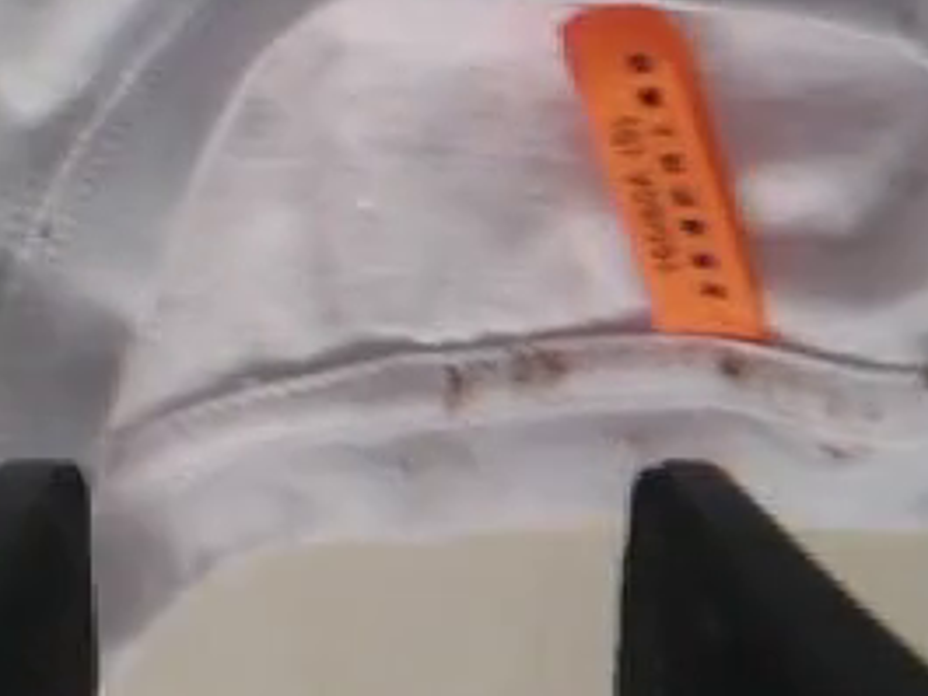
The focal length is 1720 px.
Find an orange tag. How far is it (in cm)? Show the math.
Location: (632, 64)
Edge pixels: (615, 194), (722, 158)
Apparent size = sqrt((722 - 615)**2 + (194 - 158)**2) = 113 px
Physical size ~ 1.4 cm
Depth = focal length * physical size / apparent size = 1720 * 1.4 / 113 = 21.3 cm
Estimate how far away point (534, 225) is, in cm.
22.9
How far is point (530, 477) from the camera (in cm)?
24.0
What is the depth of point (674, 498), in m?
0.110
